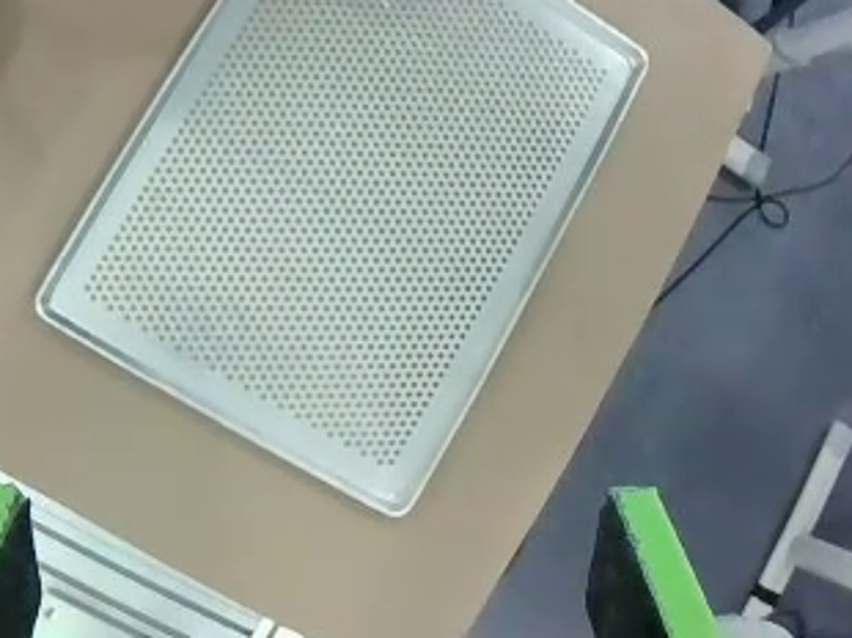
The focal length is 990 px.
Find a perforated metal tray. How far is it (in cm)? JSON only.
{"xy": [314, 243], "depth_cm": 71.1}
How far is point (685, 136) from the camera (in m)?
0.757
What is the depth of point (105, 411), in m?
0.686
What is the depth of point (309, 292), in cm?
70.8
